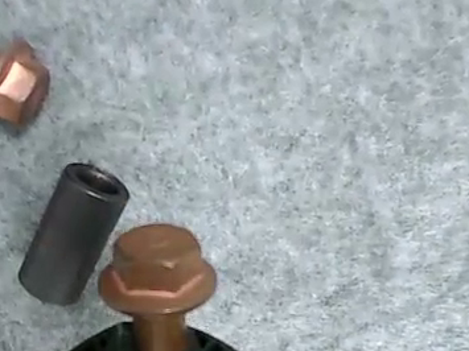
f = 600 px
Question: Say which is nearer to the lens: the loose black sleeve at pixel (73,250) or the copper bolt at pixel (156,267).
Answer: copper bolt

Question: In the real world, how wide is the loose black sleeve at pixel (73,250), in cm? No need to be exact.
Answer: 2

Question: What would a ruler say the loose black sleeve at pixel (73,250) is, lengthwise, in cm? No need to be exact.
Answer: 4

